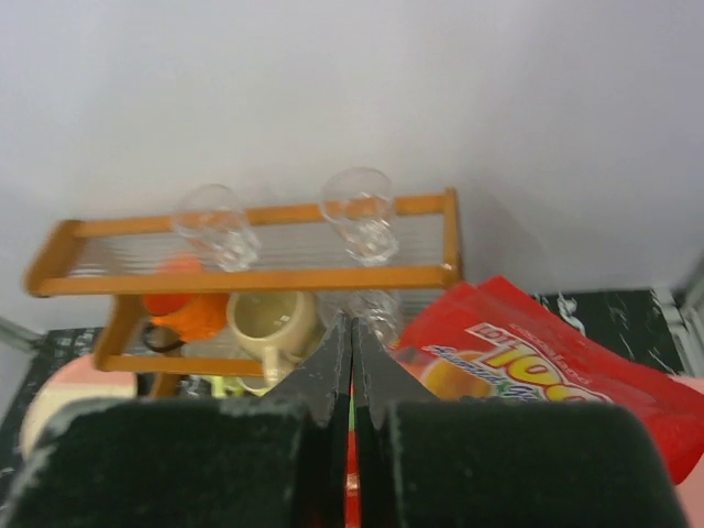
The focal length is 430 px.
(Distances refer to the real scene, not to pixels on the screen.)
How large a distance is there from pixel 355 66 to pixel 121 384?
0.666 m

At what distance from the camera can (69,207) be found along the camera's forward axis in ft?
1.747

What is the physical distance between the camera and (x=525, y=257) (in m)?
0.579

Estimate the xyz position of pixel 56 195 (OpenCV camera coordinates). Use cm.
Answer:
(-36.3, -8.9, 51.6)

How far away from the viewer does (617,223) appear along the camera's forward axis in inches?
20.11

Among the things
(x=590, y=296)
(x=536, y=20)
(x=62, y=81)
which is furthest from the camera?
(x=590, y=296)

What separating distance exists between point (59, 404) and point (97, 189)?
1.520 feet

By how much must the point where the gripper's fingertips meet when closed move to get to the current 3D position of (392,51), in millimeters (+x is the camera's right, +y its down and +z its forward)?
(31, -197, 201)

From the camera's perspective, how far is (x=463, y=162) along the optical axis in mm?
446

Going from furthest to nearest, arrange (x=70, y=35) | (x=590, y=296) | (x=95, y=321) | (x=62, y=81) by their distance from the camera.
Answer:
1. (x=95, y=321)
2. (x=590, y=296)
3. (x=62, y=81)
4. (x=70, y=35)

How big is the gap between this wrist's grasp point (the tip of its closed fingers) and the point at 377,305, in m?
0.337

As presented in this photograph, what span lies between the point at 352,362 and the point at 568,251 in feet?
1.774

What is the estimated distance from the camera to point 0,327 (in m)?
0.827

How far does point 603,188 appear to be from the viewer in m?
0.465

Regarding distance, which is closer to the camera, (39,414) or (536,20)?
(536,20)

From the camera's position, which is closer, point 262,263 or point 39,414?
point 262,263

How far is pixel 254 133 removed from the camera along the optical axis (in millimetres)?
426

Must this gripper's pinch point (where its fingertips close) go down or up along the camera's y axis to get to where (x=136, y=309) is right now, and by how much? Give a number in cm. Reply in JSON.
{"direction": "down", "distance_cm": 4.1}

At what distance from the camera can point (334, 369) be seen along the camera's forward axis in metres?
0.094

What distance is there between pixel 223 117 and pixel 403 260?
0.219m

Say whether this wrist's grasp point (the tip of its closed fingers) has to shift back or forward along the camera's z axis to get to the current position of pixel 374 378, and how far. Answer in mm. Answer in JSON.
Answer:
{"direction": "back", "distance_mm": 61}

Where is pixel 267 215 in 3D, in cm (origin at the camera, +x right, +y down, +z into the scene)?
(-9.7, -5.9, 47.0)

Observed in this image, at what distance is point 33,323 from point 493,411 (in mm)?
1051

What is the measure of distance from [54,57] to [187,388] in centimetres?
51.5

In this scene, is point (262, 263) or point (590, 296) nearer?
point (262, 263)

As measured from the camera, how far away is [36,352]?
0.847 meters

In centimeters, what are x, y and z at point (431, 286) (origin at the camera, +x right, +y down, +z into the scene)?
(6.4, 1.5, 36.7)
